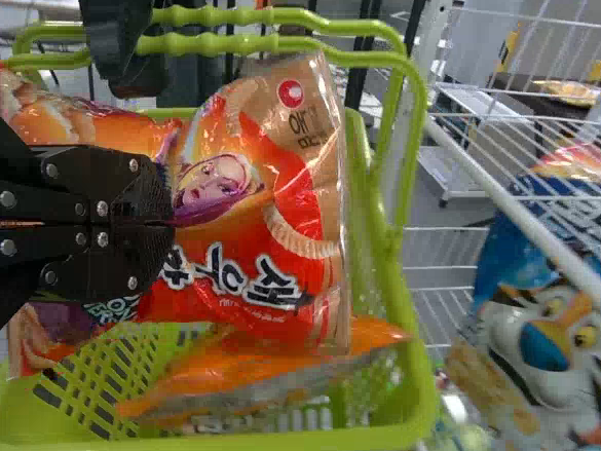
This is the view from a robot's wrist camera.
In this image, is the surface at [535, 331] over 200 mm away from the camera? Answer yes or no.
yes
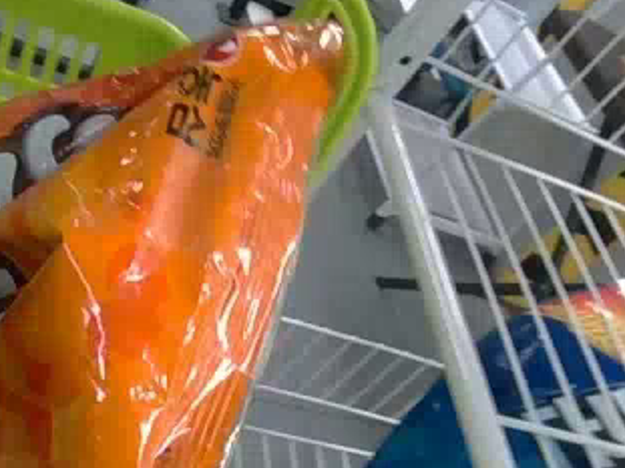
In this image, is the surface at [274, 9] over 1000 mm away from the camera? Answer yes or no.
yes
